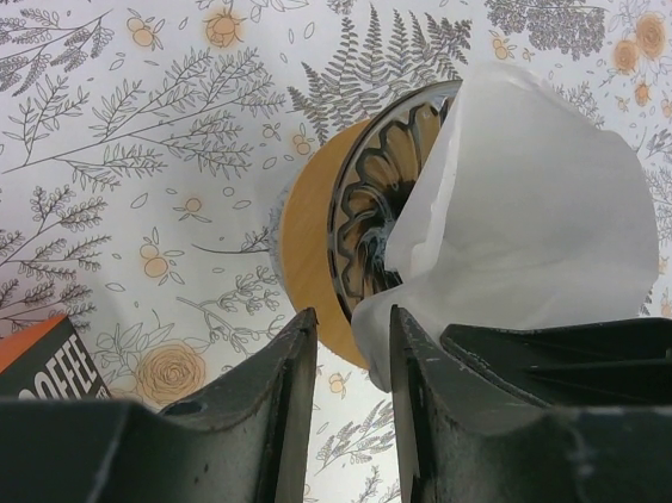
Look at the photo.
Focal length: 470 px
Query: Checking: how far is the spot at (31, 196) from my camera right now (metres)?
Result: About 0.254 m from the camera.
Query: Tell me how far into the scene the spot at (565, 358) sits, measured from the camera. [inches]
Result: Approximately 5.9 in.
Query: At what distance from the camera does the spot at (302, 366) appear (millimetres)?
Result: That's 108 mm.
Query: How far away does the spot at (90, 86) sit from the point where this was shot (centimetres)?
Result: About 26.2 cm from the camera.
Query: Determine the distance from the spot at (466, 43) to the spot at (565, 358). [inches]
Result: 10.9 in or so.
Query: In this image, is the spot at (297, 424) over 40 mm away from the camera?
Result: Yes
